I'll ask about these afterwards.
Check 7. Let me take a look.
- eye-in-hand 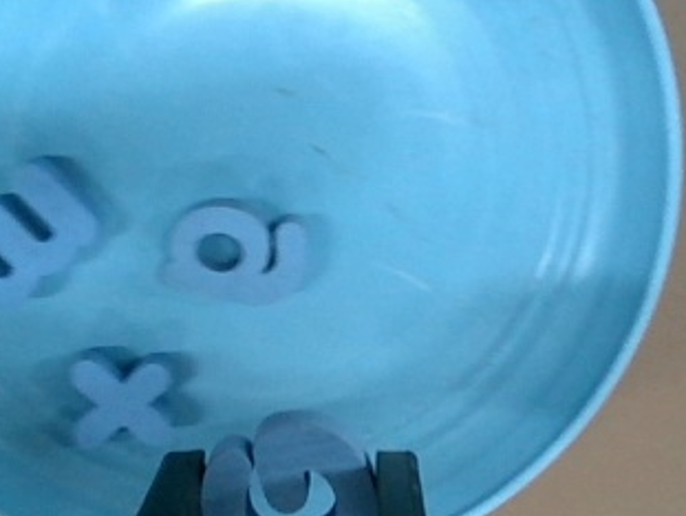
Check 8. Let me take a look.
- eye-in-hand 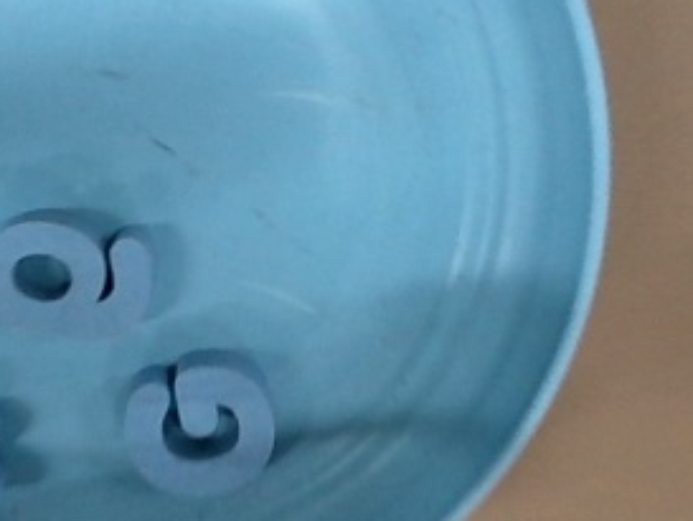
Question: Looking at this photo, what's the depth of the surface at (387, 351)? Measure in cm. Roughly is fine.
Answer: roughly 21 centimetres

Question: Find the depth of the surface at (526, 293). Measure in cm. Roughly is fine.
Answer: roughly 20 centimetres

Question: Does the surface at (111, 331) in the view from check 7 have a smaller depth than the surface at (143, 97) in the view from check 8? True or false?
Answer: false

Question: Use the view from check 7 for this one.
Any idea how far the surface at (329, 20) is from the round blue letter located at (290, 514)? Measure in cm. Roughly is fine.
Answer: roughly 11 centimetres

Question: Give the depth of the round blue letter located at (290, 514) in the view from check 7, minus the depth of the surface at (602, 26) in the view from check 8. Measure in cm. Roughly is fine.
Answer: -4 centimetres

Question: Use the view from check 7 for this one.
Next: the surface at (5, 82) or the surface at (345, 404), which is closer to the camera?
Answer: the surface at (5, 82)

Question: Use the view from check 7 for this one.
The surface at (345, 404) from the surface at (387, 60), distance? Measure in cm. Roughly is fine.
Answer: roughly 9 centimetres

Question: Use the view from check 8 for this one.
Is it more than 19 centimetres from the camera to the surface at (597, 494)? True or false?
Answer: true

